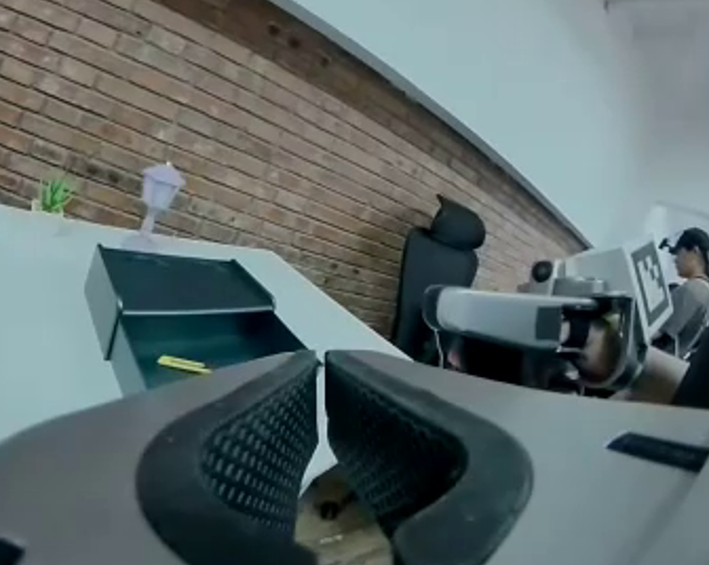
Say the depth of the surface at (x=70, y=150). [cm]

58.6 centimeters.

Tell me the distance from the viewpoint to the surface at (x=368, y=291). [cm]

I'd say 134.4 centimeters.

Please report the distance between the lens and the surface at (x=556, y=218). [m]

2.000 meters.

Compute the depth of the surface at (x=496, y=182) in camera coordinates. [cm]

Somewhere near 148.2 centimeters.

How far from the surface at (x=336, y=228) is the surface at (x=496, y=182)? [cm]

About 90.5 centimeters apart.

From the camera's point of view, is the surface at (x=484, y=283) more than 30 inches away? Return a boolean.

true

